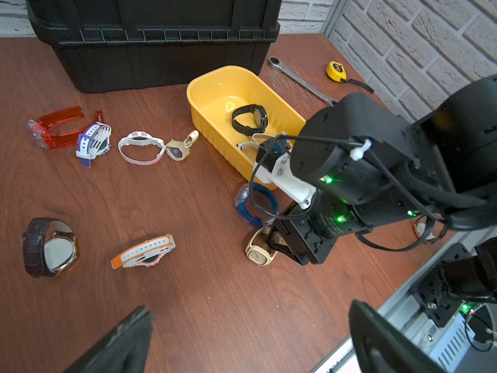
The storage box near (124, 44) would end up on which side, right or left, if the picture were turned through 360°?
left

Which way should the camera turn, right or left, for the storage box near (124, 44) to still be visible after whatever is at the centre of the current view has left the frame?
left

